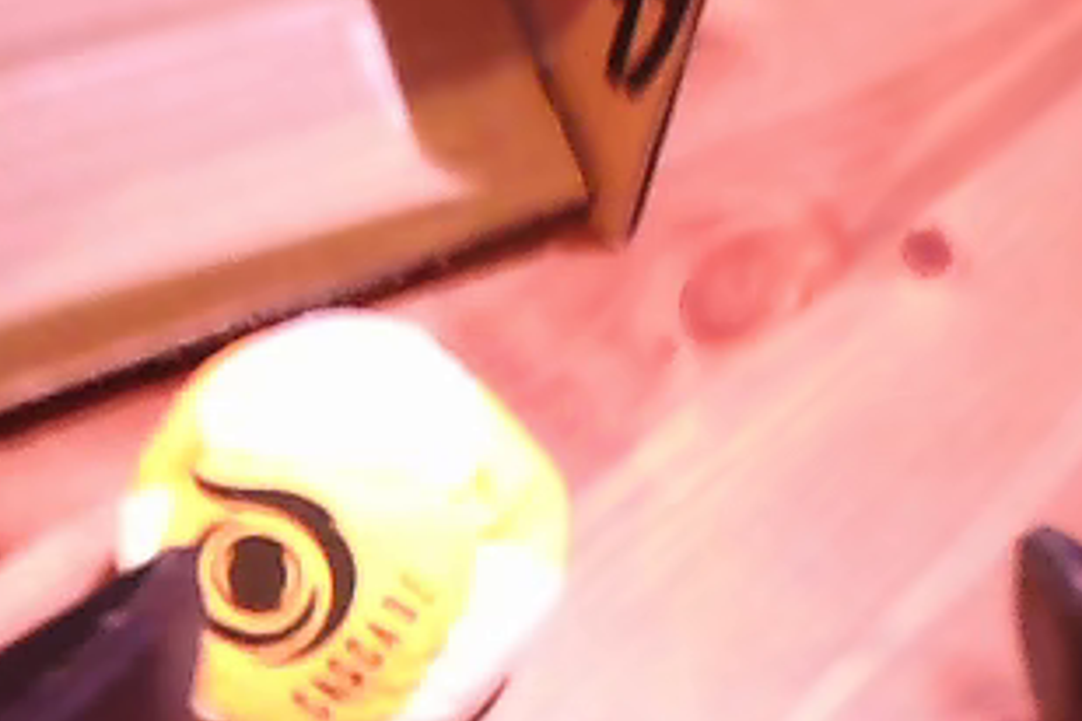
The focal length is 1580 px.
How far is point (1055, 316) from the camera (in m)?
0.302
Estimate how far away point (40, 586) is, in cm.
22.8
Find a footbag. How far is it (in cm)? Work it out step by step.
Location: (344, 533)
Opposite edges: (181, 393), (491, 702)
Size in pixels = sqrt((491 - 181)^2 + (702 - 393)^2) = 438 px
Actual size: about 5.5 cm
Depth = focal length * actual size / size in pixels = 1580 * 5.5 / 438 = 19.8 cm
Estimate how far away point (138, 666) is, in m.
0.112
